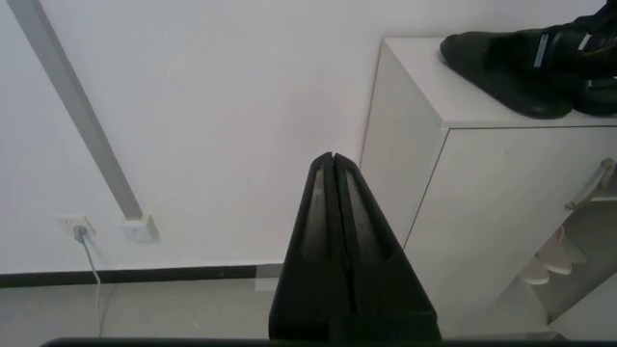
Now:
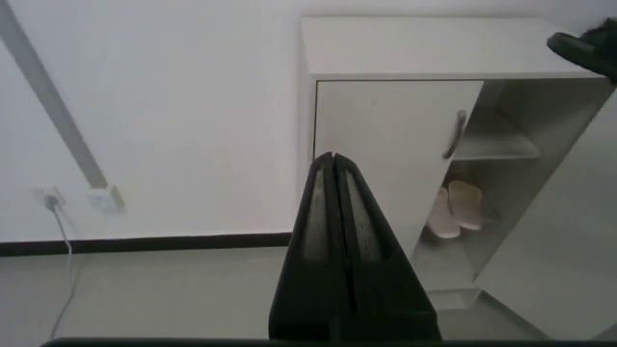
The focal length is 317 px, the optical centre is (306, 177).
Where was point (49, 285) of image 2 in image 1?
[77, 320]
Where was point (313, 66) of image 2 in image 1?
[443, 112]
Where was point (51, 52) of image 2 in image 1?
[93, 77]
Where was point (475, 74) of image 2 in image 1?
out of view
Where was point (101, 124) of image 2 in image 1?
[142, 153]
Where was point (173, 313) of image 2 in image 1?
out of view
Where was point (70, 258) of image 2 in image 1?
[99, 288]
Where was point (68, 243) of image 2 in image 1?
[96, 273]
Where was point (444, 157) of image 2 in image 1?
[568, 208]
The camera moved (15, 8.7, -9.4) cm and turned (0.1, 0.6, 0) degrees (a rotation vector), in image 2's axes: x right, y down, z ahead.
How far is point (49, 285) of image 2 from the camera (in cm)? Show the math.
In image 1: (77, 320)
Lens distortion: small
Corrected for the turn = (77, 320) rotated by (-0.1, -0.6, 0) degrees = (72, 322)
Shift in y = 322 - 285 = 37 px
Pixels from centre = 322 - 177 = 145 px
Depth = (focal length × move down - pixels from centre × move ahead) / shift = (317 × 8.7 - 145 × (-9.4)) / 37 = (2757.9 - (-1363)) / 37 = 4120.9 / 37 = 111.4 cm
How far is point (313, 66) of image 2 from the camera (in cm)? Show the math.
In image 1: (443, 112)
Lens distortion: small
Corrected for the turn = (443, 112) rotated by (-0.1, -0.6, 0) degrees = (439, 113)
Shift in x = 439 - 313 = 126 px
Pixels from centre = 439 - 306 = 133 px
Depth = (focal length × move right - pixels from centre × move ahead) / shift = (317 × 15 - 133 × (-9.4)) / 126 = (4755 - (-1250.2)) / 126 = 6005.2 / 126 = 47.7 cm
